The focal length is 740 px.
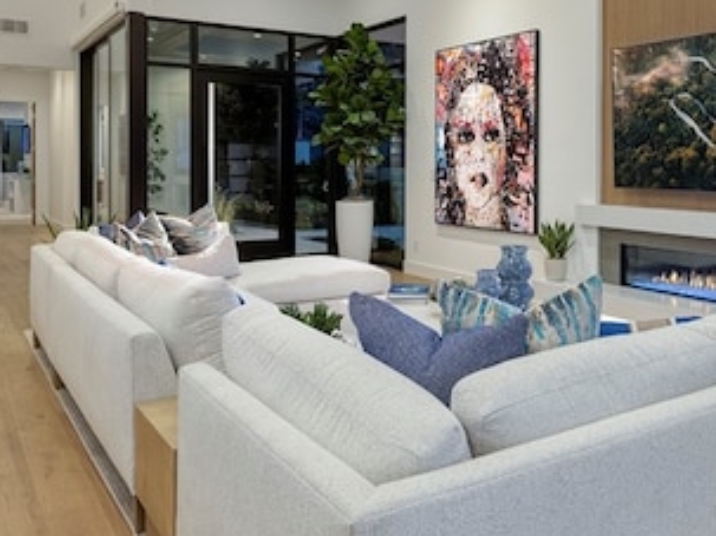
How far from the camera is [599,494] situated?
5.01ft

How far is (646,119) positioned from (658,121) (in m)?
0.11

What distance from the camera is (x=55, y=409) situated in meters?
3.89

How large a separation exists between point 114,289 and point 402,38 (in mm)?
5458

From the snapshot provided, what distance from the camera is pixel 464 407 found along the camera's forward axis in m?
1.55

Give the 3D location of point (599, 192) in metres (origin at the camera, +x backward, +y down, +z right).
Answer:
(-5.50, -0.59, 1.86)

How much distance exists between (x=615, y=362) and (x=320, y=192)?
7.37m

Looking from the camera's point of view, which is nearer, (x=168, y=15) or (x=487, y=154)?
(x=487, y=154)

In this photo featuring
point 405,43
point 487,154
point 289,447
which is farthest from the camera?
point 405,43

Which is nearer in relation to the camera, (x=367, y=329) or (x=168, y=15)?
(x=367, y=329)

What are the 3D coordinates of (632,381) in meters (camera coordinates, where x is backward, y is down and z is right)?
(-1.72, 0.26, 0.65)

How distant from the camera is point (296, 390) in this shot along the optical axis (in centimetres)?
173

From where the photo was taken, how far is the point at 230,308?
261 cm

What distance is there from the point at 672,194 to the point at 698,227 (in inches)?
14.4

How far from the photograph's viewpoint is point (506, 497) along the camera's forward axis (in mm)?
1392

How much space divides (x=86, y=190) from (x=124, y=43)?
350 cm

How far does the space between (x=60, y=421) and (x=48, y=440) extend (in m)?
0.24

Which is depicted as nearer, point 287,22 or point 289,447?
point 289,447

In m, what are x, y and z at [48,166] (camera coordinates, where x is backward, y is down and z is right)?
(-13.56, -1.85, -5.36)

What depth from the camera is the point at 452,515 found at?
4.37 feet

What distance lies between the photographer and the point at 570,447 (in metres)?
1.50

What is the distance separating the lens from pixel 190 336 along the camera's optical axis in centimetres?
254

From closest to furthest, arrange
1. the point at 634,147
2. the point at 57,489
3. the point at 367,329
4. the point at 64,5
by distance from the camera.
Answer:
the point at 367,329 → the point at 57,489 → the point at 634,147 → the point at 64,5
